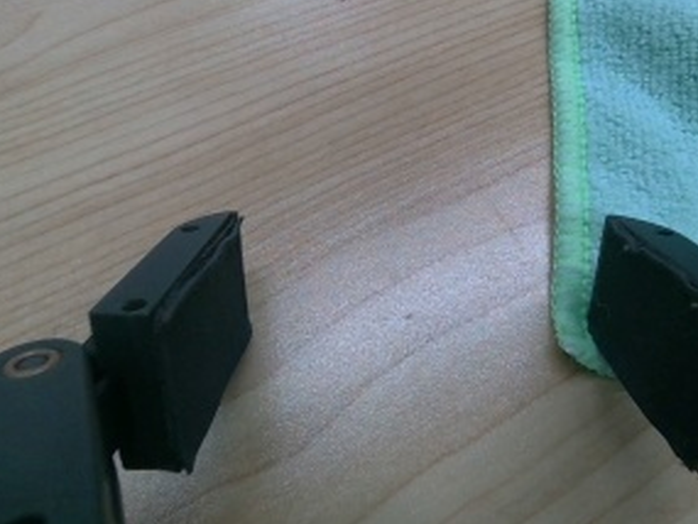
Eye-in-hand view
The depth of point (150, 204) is twelve centimetres.
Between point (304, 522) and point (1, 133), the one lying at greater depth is point (1, 133).
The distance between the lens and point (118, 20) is fourteen centimetres.
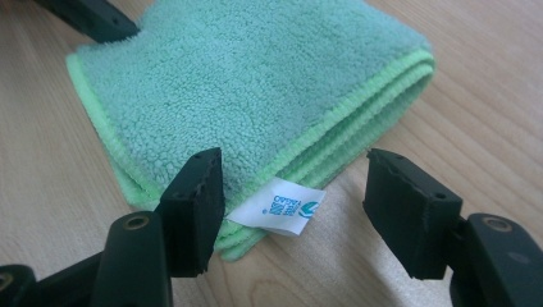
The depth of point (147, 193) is nine centimetres.
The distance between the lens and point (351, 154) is eleven centimetres.
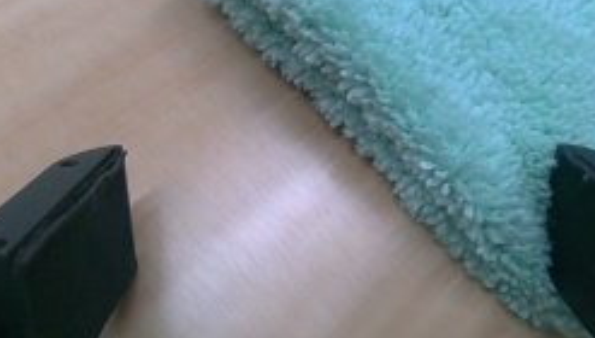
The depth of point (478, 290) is ten centimetres.
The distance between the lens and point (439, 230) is ten centimetres.
